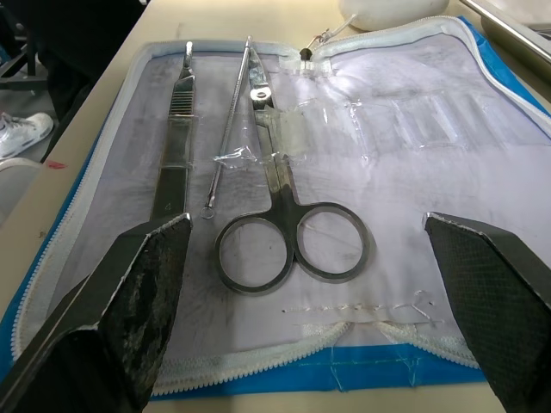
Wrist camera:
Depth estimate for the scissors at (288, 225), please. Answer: 3.9 in from the camera.
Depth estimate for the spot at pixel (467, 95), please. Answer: 5.4 in from the camera.
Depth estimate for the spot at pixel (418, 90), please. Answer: 5.6 in from the camera.
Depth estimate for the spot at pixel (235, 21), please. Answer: 8.0 in from the camera.
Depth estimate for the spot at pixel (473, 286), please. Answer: 3.0 in from the camera.
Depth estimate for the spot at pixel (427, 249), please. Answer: 3.7 in from the camera.
